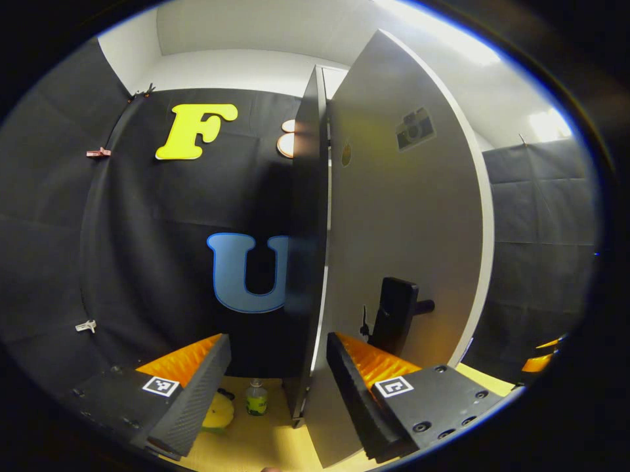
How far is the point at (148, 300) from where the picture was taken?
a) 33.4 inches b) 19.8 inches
b
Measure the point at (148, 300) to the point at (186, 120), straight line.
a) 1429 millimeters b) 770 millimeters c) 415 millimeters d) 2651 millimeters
b
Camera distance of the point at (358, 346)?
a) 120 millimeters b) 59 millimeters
a
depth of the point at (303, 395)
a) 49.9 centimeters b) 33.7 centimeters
b
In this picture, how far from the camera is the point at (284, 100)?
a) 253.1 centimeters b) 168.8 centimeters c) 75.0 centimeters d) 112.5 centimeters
c
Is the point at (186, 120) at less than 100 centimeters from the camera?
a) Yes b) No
a
